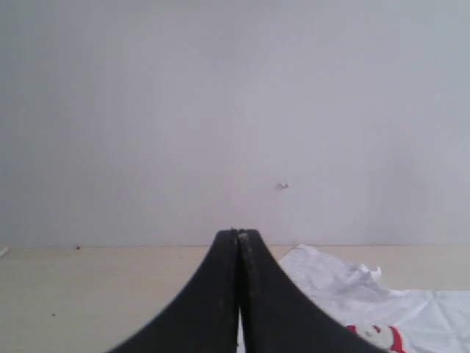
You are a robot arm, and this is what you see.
<question>which way to nudge the arm for the red logo at pixel column 385, row 337, left or right</question>
<answer>right</answer>
<question>How far does the hand have to reach forward to get level with the red logo at pixel column 385, row 337?</question>
<answer>25.3 centimeters</answer>
<question>Which one, up or down in the camera frame, makes the tool point straight at the red logo at pixel column 385, row 337?</question>
<answer>down</answer>
